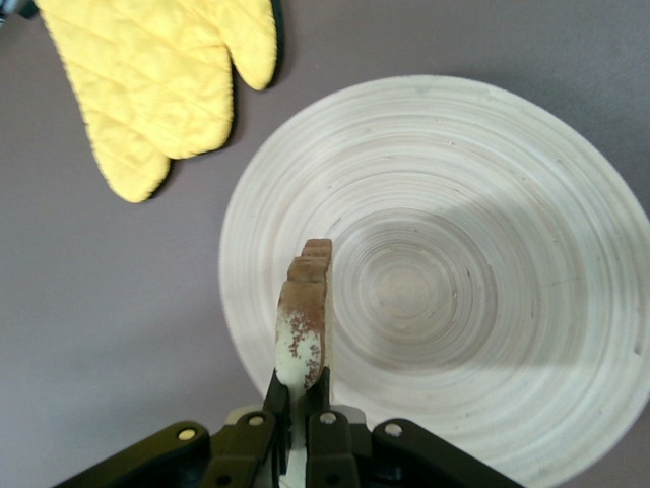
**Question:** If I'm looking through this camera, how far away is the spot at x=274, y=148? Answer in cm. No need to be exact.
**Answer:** About 29 cm.

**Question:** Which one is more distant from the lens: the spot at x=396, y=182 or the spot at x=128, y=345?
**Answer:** The spot at x=128, y=345.

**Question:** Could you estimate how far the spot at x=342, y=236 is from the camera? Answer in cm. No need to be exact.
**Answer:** About 31 cm.

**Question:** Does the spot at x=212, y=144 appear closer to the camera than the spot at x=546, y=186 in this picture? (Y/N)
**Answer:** N.

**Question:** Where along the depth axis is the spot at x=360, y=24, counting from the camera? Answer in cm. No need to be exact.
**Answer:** About 29 cm.

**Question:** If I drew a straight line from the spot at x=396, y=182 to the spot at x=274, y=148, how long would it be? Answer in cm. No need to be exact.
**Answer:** About 9 cm.

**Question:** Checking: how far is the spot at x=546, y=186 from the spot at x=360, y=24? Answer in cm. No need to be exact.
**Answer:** About 18 cm.

